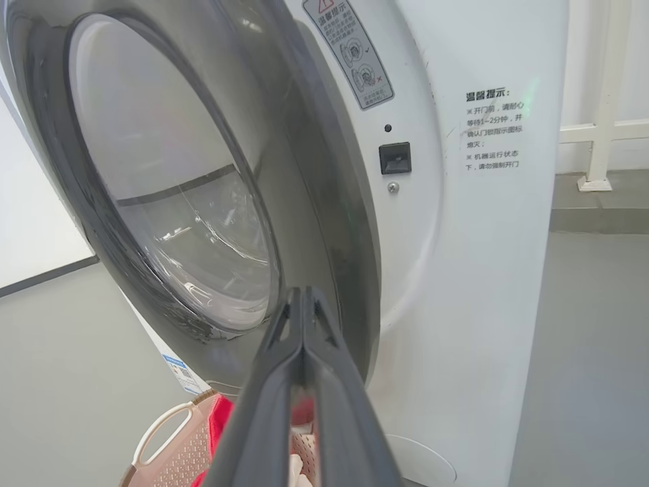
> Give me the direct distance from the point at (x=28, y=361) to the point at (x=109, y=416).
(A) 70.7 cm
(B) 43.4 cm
(B) 43.4 cm
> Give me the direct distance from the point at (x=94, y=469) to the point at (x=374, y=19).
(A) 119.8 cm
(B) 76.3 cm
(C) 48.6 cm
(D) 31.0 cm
(B) 76.3 cm
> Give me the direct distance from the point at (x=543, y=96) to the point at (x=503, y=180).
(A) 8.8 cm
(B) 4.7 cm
(B) 4.7 cm
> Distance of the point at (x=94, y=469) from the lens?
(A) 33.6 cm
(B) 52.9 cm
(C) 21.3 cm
(B) 52.9 cm
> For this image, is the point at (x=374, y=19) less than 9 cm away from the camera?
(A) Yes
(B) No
(B) No
